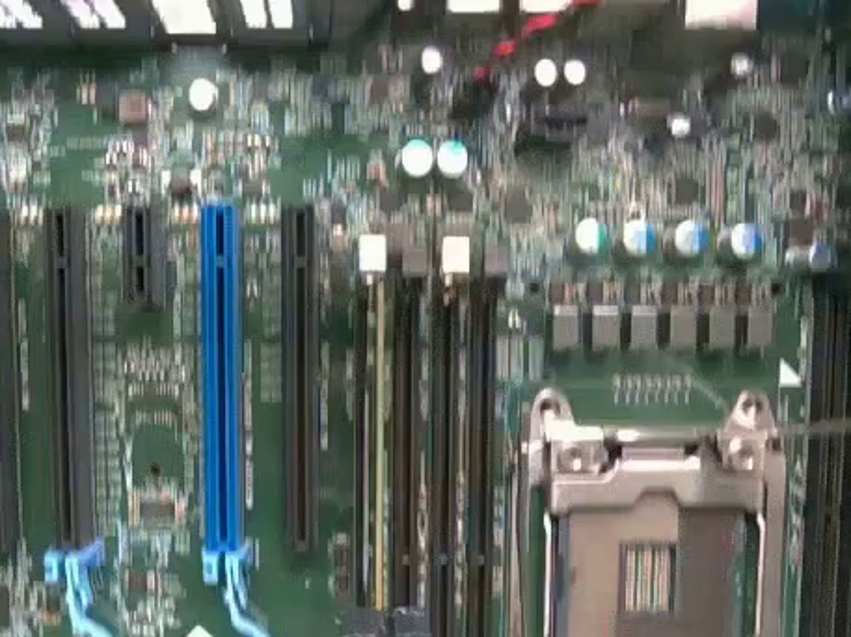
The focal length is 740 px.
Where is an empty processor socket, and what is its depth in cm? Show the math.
Position in the image: (647, 561)
Opposite edges: (544, 565), (784, 565)
Span in the image = 784 − 544 = 240 px
Real span ≈ 6.8 cm
Depth = focal length × real span / span in the image = 740 × 6.8 / 240 = 21.0 cm
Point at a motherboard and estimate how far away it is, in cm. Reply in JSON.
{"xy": [170, 410], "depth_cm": 19.8}
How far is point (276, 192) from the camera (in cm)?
19.5
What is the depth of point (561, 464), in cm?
19.6
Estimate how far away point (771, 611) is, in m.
0.202
